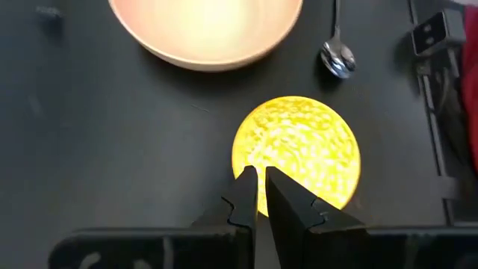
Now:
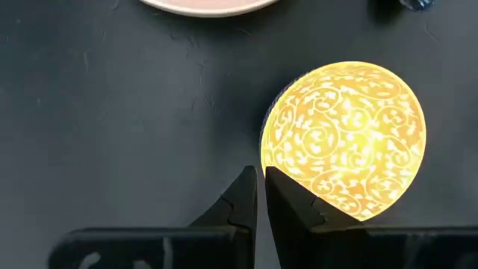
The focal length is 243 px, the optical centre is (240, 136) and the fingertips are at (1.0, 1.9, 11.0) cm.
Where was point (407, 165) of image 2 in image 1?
[350, 177]
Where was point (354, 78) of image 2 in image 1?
[303, 114]
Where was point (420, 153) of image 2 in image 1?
[357, 165]
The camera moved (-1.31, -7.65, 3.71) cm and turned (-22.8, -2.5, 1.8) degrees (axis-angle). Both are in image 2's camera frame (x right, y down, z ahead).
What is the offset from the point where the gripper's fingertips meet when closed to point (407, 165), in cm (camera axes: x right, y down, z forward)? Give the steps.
In image 1: (350, 177)
Lens distortion: small
Corrected for the turn = (350, 177) rotated by (22.8, 2.5, -1.8) degrees = (365, 75)
Parallax in y = 75 - 165 = -90 px
Pixels from centre = 75 - 136 = -61 px
Depth = (focal length * move down - pixels from centre * move ahead) / parallax = (243 * (-7.65) - (-61) * 3.71) / (-90) = (-1858.95 - (-226.31)) / (-90) = -1632.64 / (-90) = 18.1 cm
Right of the camera ~ 12.6 cm
Down from the camera ~ 2.2 cm
From the fingertips = (right, down, depth) - fingertips = (12.6, 2.2, 18.1) - (1.0, 1.9, 11.0) = (11.6, 0.3, 7.1) cm
Between the fingers? no
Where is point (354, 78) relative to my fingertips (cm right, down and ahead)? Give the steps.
In image 1: (303, 114)
Lens distortion: small
Corrected for the turn = (303, 114) rotated by (22.8, 2.5, -1.8) degrees = (321, 3)
Parallax in y = 3 - 78 = -75 px
Pixels from centre = 3 - 136 = -133 px
Depth = (focal length * move down - pixels from centre * move ahead) / parallax = (243 * (-7.65) - (-133) * 3.71) / (-75) = (-1858.95 - (-493.43)) / (-75) = -1365.52 / (-75) = 18.2 cm
Right of the camera = (x - centre x) * depth / focal length = (354 - 240) * 18.2 / 243 = 8.5 cm
Down from the camera = (y - centre y) * depth / focal length = (78 - 136) * 18.2 / 243 = -4.3 cm
From the fingertips = (right, down, depth) - fingertips = (8.5, -4.3, 18.2) - (1.0, 1.9, 11.0) = (7.5, -6.2, 7.2) cm
Between the fingers? no
